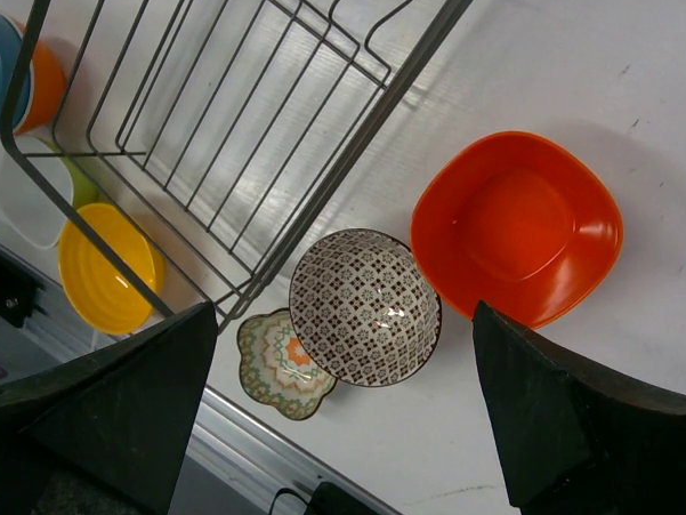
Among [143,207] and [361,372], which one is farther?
[143,207]

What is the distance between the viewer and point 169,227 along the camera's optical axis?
40.8cm

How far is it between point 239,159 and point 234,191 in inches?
1.15

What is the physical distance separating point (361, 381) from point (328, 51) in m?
0.258

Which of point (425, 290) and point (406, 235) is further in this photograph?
point (406, 235)

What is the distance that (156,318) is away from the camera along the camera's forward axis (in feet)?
1.467

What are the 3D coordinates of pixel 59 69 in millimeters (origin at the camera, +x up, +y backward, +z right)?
(193, -465, -290)

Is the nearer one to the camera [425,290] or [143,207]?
[425,290]

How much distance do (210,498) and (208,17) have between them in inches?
19.18

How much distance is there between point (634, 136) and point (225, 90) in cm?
32.5

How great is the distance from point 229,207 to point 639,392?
15.16 inches

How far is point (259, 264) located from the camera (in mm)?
414

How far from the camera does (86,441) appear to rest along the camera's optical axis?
82 millimetres

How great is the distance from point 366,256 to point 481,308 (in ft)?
0.626

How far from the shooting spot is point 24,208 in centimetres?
48.7

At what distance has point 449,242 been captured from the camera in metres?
0.328

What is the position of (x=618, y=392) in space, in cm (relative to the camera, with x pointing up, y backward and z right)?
(-2.3, -7.4, 4.7)

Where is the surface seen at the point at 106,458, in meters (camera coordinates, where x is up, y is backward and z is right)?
(-0.039, -0.088, -0.046)

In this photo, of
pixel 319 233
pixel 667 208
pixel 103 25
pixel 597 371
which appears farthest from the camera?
pixel 103 25

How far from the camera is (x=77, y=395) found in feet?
0.260

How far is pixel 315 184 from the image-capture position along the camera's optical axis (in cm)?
38.3

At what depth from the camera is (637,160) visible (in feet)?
0.959

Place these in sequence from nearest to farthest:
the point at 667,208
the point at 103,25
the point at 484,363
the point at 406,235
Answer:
the point at 484,363
the point at 667,208
the point at 406,235
the point at 103,25
